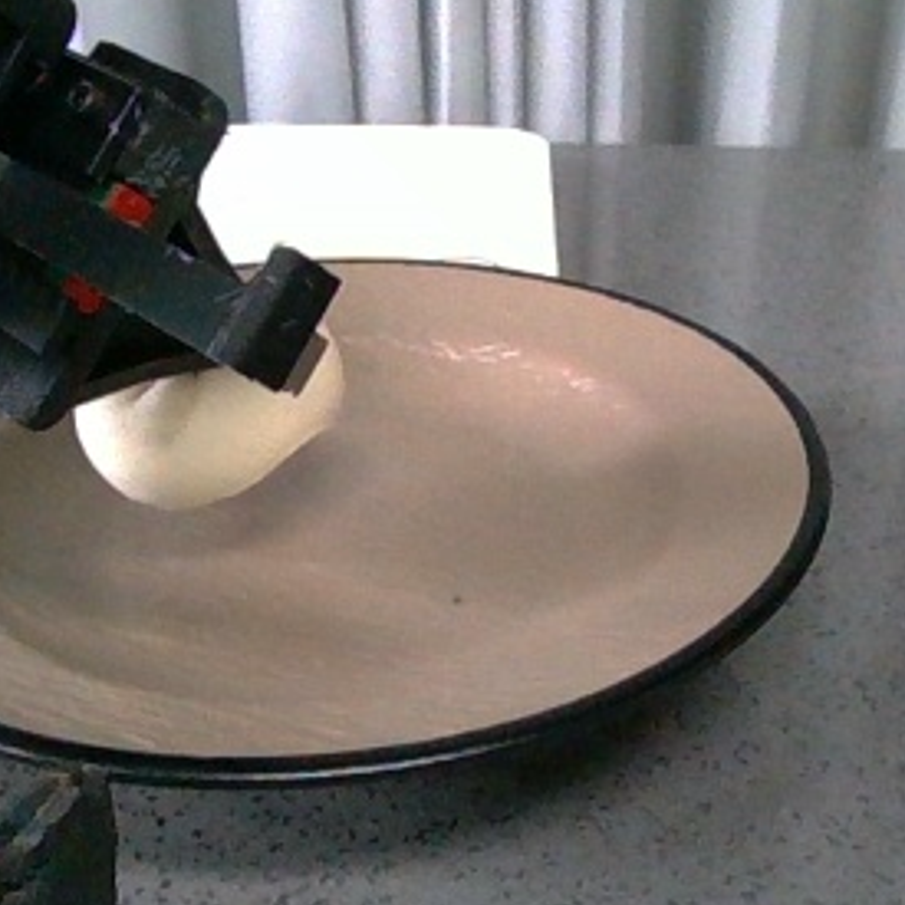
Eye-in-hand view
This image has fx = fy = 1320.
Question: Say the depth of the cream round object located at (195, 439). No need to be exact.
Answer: about 29 cm

